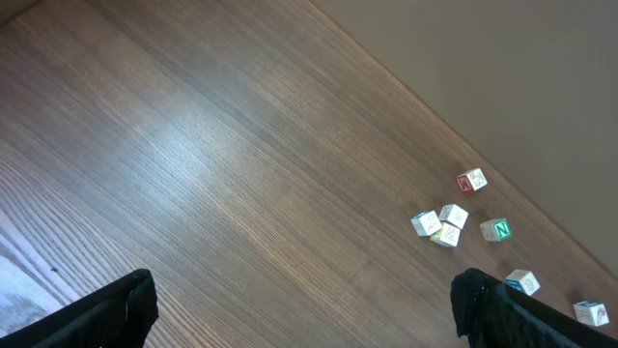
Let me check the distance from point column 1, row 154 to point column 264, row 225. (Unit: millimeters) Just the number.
365
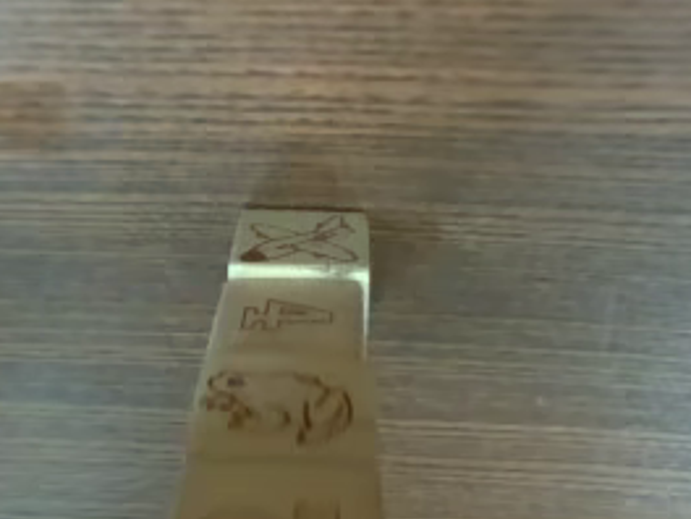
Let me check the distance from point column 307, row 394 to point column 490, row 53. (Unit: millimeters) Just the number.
92
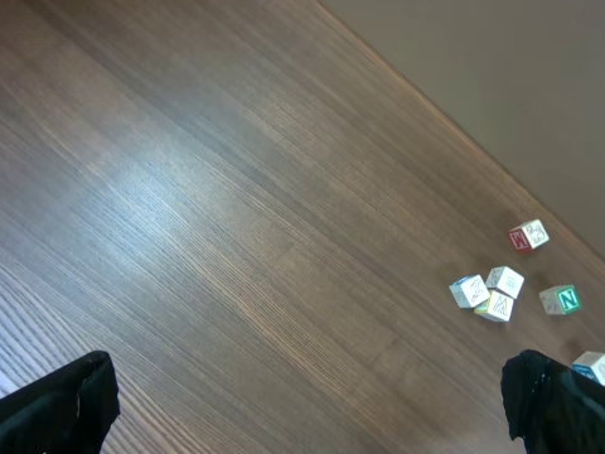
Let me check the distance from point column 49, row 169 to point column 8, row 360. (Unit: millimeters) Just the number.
202
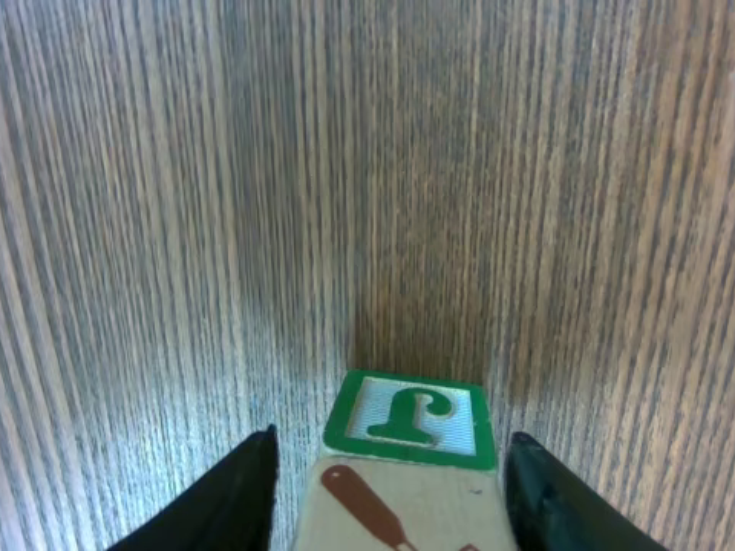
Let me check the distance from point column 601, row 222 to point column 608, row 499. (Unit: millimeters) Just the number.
64
